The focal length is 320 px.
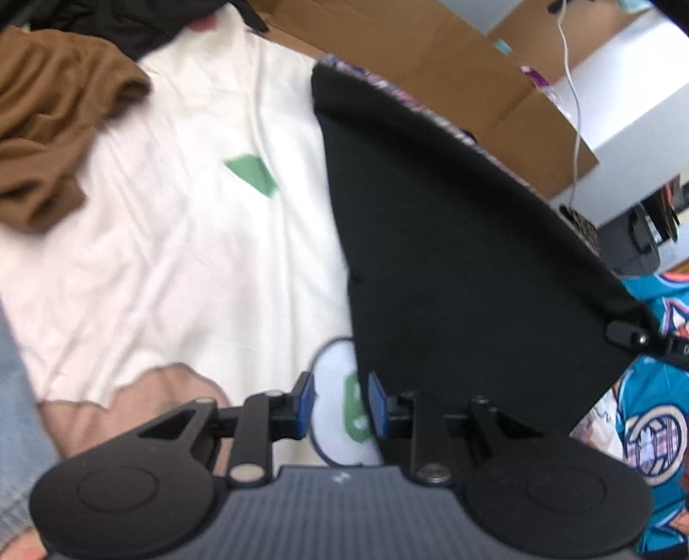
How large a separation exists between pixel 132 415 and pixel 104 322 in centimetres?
5.1

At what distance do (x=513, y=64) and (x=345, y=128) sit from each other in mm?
416

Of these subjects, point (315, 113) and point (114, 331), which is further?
point (315, 113)

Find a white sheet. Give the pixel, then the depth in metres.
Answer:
(172, 223), 0.181 metres

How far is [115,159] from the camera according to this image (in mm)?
163

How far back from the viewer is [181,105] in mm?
213

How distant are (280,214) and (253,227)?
2.7cm

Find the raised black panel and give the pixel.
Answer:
(451, 259)

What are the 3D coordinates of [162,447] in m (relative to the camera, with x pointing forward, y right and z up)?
(0.062, -0.043, -0.034)

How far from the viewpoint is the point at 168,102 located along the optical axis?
0.672 feet

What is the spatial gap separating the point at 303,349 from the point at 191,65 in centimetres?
29.8

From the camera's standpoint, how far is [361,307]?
0.774 ft

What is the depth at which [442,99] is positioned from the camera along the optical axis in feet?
1.62

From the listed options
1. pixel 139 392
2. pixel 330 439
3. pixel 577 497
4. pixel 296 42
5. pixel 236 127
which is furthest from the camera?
pixel 296 42

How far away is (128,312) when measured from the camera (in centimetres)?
14.7

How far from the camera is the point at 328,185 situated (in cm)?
27.3

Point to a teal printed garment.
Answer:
(654, 414)

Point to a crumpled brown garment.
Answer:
(48, 129)

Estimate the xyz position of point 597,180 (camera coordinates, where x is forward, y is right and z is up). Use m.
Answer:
(0.511, 0.578, 0.281)

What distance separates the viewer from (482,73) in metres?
0.43

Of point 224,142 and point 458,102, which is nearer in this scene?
point 224,142
